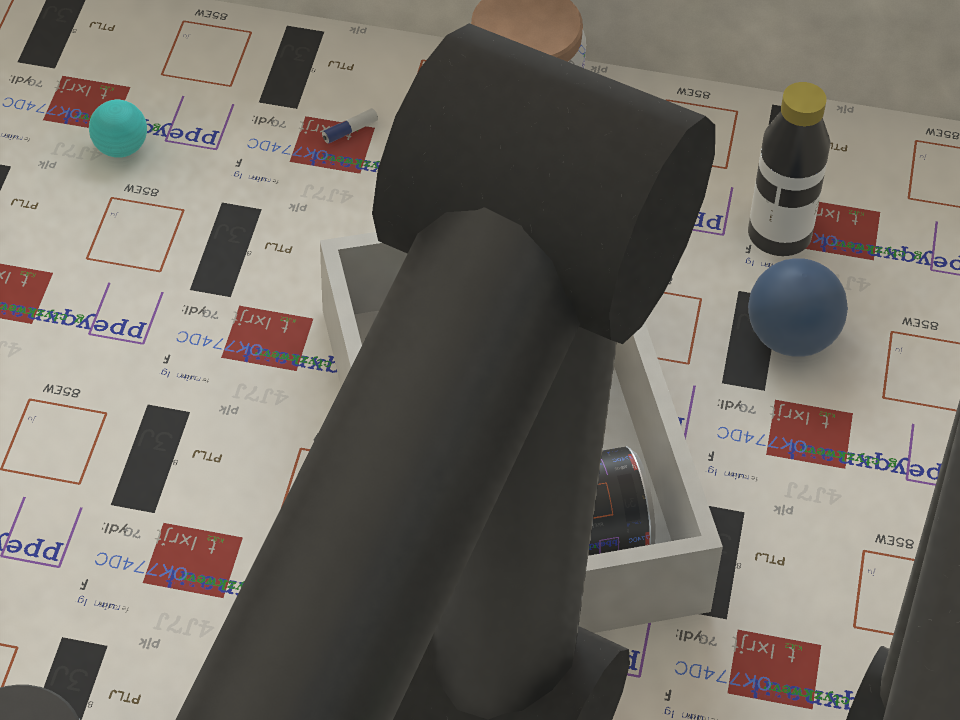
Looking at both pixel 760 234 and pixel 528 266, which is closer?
pixel 528 266

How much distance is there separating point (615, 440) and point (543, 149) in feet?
2.300

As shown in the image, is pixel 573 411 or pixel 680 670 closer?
pixel 573 411

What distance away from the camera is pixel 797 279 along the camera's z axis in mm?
1658

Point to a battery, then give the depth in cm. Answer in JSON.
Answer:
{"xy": [350, 125], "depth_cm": 182.0}

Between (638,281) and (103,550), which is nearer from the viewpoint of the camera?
(638,281)

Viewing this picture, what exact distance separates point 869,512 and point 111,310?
54.7 centimetres

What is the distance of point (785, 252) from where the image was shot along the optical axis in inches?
69.24

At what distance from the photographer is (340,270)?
1.644 meters

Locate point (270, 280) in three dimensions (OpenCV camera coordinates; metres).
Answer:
(-0.150, -0.057, 1.735)

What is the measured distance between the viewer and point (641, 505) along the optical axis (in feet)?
5.038

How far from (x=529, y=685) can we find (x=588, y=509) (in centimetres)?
12.9

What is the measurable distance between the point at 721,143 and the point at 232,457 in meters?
0.461

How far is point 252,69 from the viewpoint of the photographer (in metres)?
1.867

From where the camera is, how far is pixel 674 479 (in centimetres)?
156.4

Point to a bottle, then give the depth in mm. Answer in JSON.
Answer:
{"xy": [790, 173], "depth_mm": 1694}

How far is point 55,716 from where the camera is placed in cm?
138.0

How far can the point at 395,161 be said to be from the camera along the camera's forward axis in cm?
98.4

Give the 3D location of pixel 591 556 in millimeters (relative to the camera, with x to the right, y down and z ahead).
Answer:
(69, 122, 1504)
